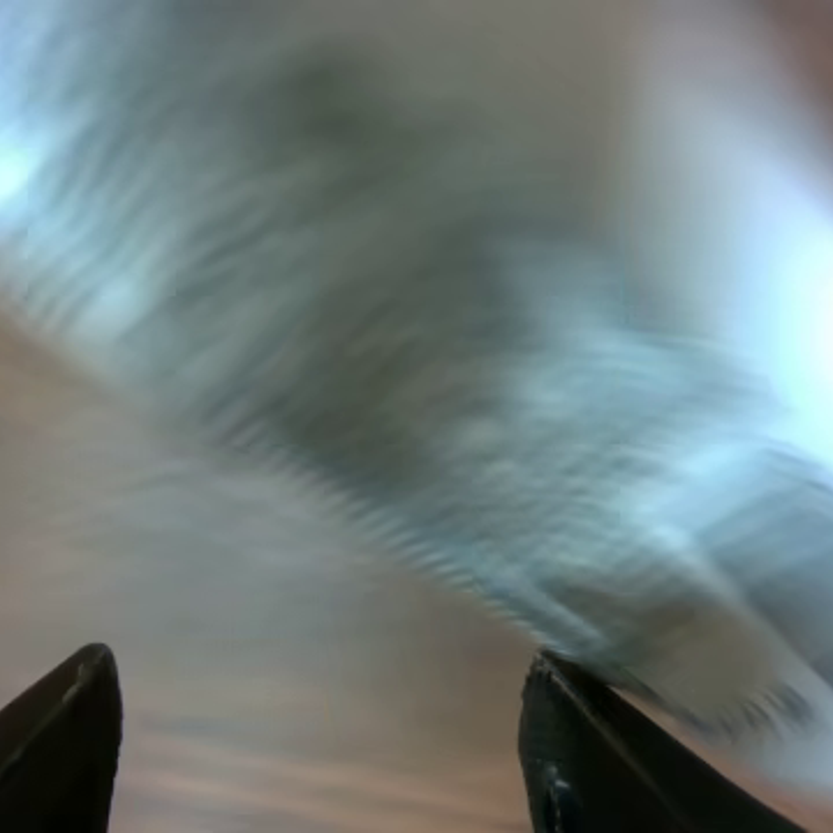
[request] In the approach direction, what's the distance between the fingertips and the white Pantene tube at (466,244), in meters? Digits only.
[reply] 0.027
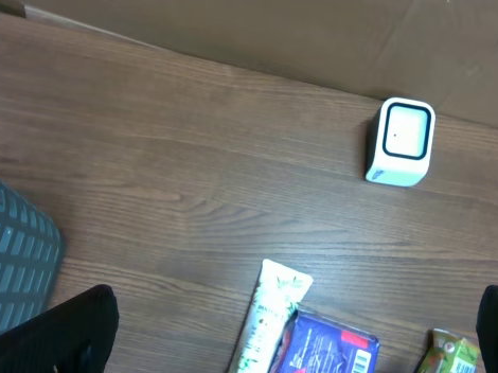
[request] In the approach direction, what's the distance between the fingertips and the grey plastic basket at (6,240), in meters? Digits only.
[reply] 0.201
